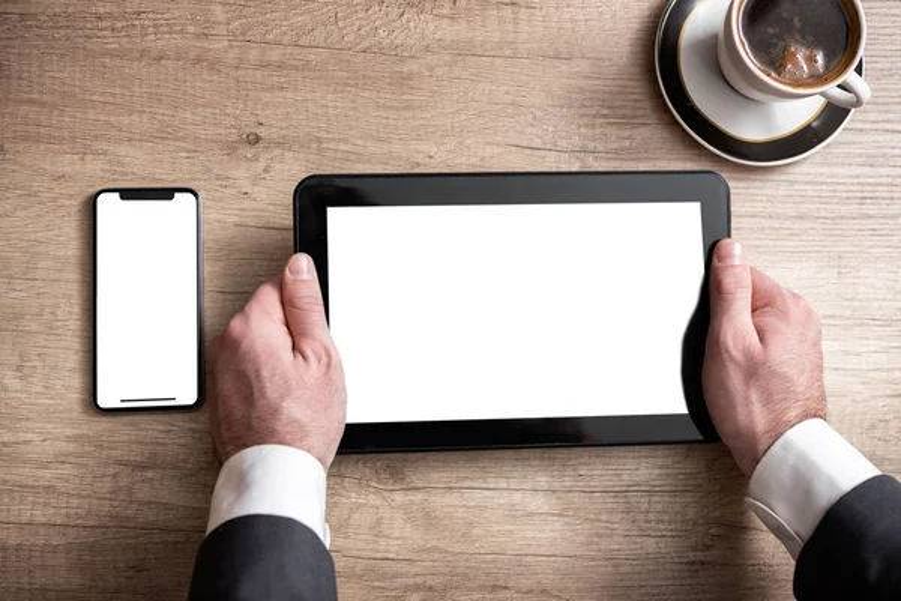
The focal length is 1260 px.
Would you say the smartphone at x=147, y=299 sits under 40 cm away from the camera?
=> nope
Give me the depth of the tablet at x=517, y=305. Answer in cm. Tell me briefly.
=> Seen from the camera, the tablet at x=517, y=305 lies at a depth of 77.7 cm.
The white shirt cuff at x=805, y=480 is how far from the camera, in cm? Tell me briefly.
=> In this image, the depth of the white shirt cuff at x=805, y=480 is roughly 77.9 cm.
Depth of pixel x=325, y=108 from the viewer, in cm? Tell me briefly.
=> The depth of pixel x=325, y=108 is 81.5 cm.
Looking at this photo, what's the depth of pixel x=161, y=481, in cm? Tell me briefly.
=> The z-distance from the camera to pixel x=161, y=481 is 80.2 cm.
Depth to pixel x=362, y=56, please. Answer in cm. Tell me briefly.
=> The z-distance from the camera to pixel x=362, y=56 is 81.9 cm.
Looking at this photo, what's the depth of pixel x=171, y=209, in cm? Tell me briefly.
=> In camera coordinates, pixel x=171, y=209 has a depth of 80.1 cm.
